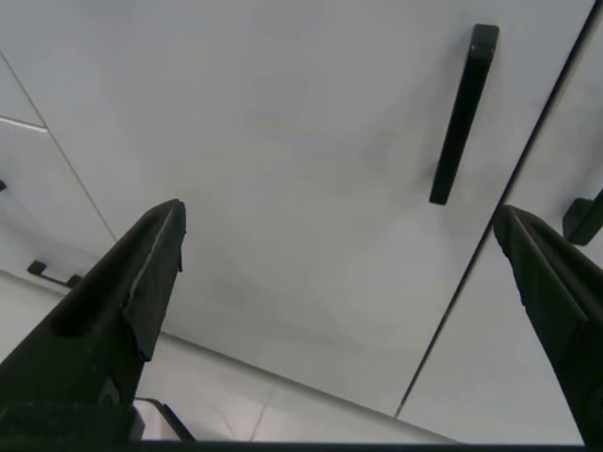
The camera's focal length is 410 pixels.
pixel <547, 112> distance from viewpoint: 8.3 in
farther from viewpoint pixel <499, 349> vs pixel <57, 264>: Pixel <57, 264>
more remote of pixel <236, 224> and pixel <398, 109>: Pixel <236, 224>
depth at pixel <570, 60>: 7.5 in
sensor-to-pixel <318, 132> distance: 10.9 in
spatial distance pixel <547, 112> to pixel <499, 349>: 9.6 in
